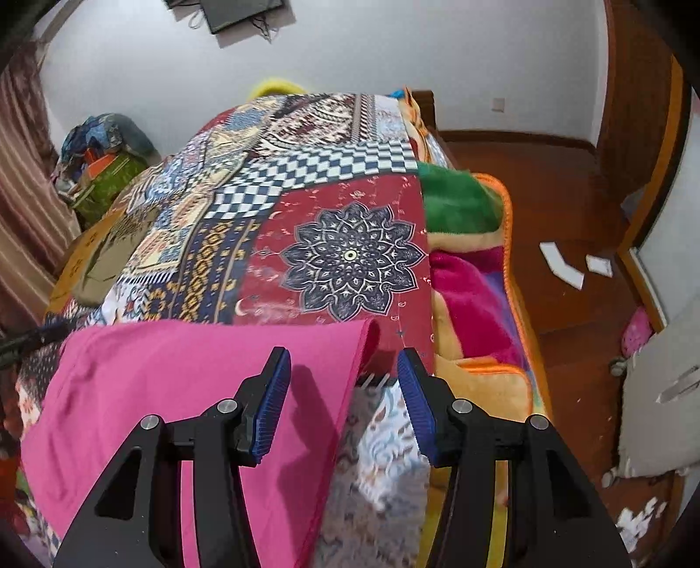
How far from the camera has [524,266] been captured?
800 millimetres

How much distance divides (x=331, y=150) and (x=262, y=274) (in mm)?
214

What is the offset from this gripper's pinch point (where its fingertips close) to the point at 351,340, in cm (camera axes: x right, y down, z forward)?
(0.4, -0.9, 2.2)

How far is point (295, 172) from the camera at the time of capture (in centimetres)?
32.9

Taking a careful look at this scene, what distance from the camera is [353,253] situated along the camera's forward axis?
0.24 meters

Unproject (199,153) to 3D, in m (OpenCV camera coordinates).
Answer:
(-0.347, -0.337, 0.533)

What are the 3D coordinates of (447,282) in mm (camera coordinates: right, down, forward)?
(95, -8, 230)

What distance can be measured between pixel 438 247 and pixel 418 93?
73.5 centimetres

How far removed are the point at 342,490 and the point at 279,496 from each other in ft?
0.12

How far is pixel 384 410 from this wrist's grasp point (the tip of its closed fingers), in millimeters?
53

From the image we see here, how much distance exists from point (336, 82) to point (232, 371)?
1487mm

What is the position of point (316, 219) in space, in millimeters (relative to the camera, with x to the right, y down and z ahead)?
(-25, -72, 266)

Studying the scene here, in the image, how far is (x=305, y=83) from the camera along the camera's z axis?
110.1 cm

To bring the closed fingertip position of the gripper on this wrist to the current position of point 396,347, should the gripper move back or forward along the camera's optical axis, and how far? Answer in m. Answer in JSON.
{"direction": "forward", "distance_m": 0.055}

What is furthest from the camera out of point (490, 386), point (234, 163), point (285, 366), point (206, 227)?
point (234, 163)

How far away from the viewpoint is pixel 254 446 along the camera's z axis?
0.06 metres

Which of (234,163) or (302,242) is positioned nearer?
(302,242)

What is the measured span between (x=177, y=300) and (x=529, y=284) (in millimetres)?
957

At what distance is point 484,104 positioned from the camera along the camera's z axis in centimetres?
113.2

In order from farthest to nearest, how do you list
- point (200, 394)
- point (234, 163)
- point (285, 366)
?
point (234, 163)
point (200, 394)
point (285, 366)

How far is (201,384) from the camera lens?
0.15 m

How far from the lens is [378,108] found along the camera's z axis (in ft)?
1.36

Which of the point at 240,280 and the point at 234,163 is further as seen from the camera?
the point at 234,163

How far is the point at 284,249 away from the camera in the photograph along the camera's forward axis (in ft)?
0.83

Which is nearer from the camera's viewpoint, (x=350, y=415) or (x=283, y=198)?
(x=350, y=415)

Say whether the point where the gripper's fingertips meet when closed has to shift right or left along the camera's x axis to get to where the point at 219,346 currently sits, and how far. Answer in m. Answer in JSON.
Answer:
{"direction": "left", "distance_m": 0.082}

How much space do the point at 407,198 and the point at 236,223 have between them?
18.9 cm
